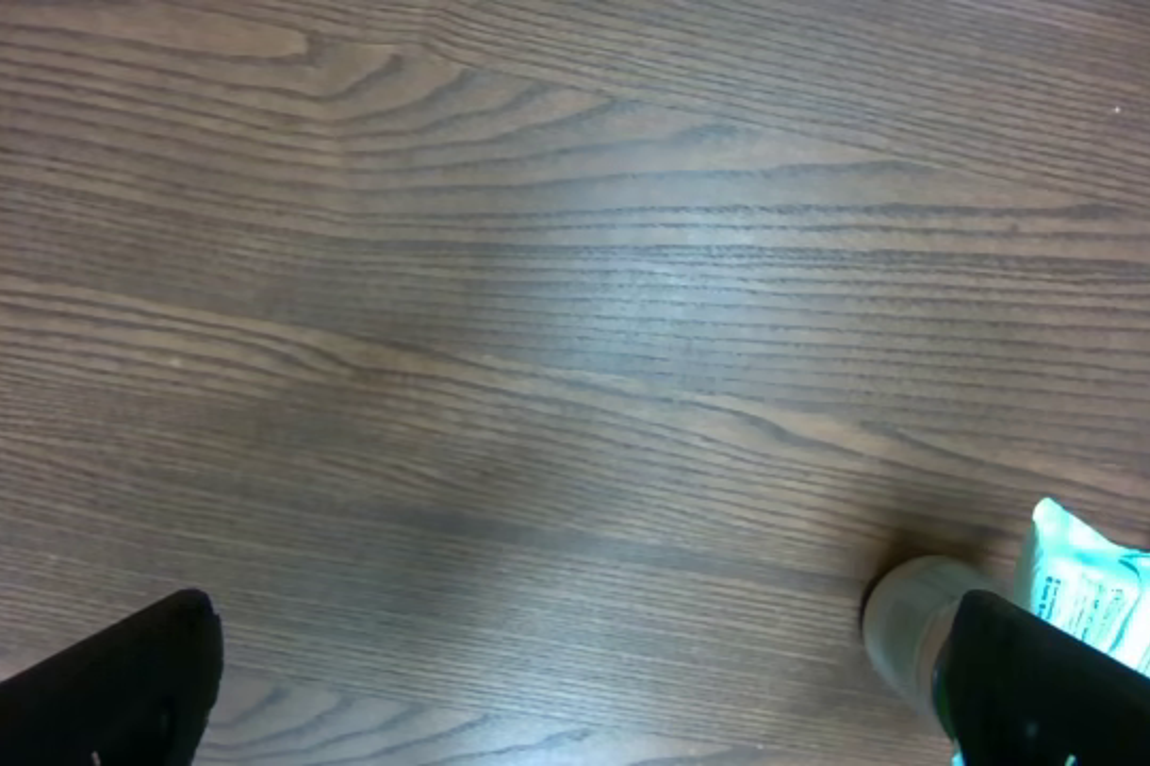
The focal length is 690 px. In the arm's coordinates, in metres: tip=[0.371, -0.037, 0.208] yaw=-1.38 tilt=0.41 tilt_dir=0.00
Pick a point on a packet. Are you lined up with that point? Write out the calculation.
Packet: at (1136, 603)
Going straight down, the gripper lands at: (530, 432)
Error right in the picture ≈ 0.189 m
Error up in the picture ≈ -0.040 m
Picture right, in the arm's axes = (cos(yaw), sin(yaw)) = (cos(-1.38), sin(-1.38)) = (0.190, -0.982)
Picture up, in the arm's axes = (-sin(yaw), cos(yaw)) = (0.982, 0.190)
Move = error right * picture right + error up * picture up = 0.189 * (0.190, -0.982) + (-0.040) * (0.982, 0.190) = (-0.003, -0.193) m
New position = tip + move = (0.371, -0.037) + (-0.003, -0.193) = (0.368, -0.230) m
Length of the move = sqrt((-0.003)^2 + (-0.193)^2) = 0.193 m
Lined up (within 0.02 m)? 0.193 >= 0.02, so no
